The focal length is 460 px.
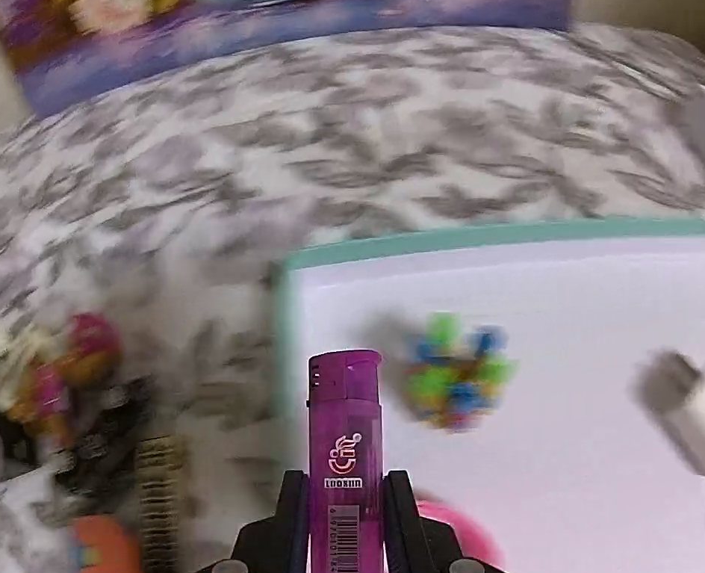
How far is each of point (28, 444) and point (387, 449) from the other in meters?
0.204

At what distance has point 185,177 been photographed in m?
0.306

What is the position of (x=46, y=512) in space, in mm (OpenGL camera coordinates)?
(-173, -119, -191)

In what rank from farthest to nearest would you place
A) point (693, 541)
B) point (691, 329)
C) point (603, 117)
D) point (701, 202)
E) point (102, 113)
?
point (102, 113) > point (603, 117) > point (701, 202) > point (691, 329) > point (693, 541)

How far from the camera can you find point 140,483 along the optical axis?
0.182 m

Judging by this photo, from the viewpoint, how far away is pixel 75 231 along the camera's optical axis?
0.978ft

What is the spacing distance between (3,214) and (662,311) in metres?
0.523

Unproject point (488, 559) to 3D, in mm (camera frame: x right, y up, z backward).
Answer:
(53, -102, -146)

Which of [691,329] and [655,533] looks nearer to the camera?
[655,533]

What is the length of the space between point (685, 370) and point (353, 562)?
0.184 metres

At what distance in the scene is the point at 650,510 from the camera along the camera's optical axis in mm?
159

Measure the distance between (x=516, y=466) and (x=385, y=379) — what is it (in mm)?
73

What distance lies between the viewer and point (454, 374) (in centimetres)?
16.9

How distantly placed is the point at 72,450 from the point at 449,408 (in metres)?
0.175

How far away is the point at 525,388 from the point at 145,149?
32.5 centimetres

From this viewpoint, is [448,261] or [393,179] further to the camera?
[393,179]

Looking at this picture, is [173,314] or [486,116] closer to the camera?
[173,314]

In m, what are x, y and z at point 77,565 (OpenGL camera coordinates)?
(-0.133, -0.127, -0.159)

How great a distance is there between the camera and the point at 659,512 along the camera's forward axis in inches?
6.21

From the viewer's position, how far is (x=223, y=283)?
0.832ft

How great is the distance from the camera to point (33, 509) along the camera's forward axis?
7.59 inches

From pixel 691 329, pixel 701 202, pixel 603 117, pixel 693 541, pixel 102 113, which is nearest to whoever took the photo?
pixel 693 541

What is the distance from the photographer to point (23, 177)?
0.365m
